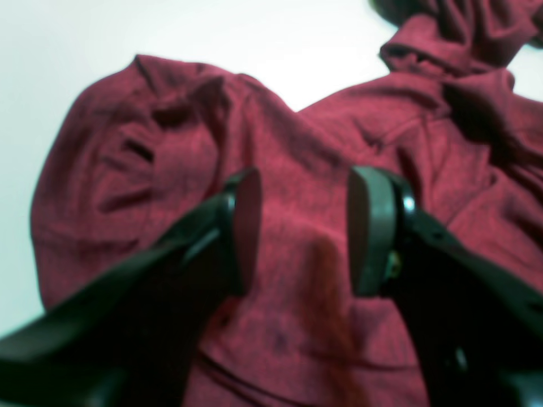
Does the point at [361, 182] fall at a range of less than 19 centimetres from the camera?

Yes

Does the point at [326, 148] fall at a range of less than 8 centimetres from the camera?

No

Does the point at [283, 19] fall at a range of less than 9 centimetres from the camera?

No

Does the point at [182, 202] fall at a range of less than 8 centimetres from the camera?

No

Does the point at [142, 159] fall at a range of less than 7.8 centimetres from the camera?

No

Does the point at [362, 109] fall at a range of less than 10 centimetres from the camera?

No

